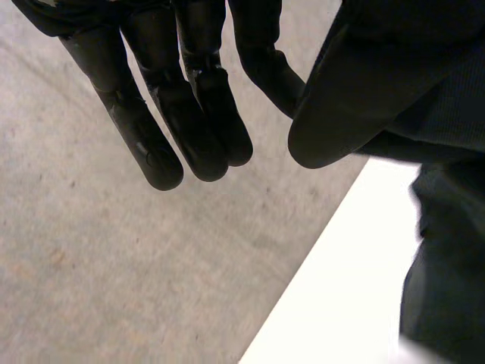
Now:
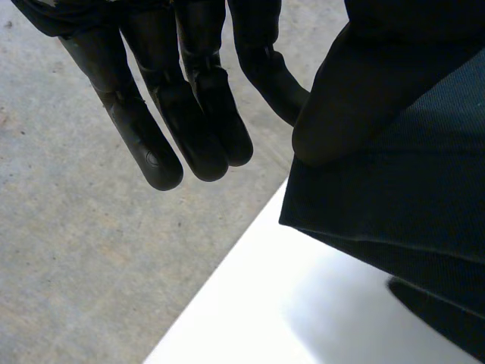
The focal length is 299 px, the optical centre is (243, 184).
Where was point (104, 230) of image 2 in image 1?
[132, 347]
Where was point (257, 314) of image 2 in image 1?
out of view
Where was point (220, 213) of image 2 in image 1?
[231, 325]
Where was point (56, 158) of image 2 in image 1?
[98, 285]
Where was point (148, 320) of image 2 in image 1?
out of view
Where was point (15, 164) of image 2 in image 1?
[65, 293]
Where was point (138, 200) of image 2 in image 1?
[162, 318]
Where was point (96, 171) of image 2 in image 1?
[129, 295]
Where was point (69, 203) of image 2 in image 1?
[105, 324]
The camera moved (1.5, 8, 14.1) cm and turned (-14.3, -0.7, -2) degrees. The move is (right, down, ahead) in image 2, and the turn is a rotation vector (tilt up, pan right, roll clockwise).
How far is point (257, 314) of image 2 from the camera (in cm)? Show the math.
Same point in image 1: out of view, so can't triangulate
Depth: about 31.4 cm
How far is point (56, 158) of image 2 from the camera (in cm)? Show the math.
Same point in image 1: (98, 285)
Lens distortion: small
Without the rotation = (98, 285) rotated by (14.3, 0.7, 2) degrees = (107, 202)
Parallax in x = 107 - 56 = 51 px
Pixels from centre = 107 - 243 = -136 px
Depth = (focal length * move right - pixels from centre * move ahead) / parallax = (299 * 1.5 - (-136) * 14.1) / 51 = (448.5 - (-1917.6)) / 51 = 2366.1 / 51 = 46.4 cm
